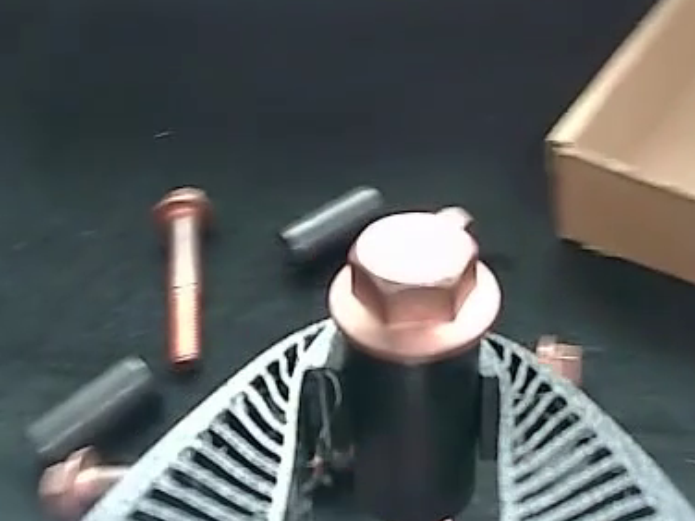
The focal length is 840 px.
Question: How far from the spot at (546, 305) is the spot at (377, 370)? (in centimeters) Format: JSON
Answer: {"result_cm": 16.2}

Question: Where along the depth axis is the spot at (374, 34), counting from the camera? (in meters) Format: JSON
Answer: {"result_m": 0.406}

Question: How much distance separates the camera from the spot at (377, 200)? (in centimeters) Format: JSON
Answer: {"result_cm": 29.2}

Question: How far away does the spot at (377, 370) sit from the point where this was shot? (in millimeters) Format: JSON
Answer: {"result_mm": 111}

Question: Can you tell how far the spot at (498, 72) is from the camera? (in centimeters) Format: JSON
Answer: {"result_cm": 36.0}

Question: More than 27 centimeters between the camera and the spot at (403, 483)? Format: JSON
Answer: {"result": false}

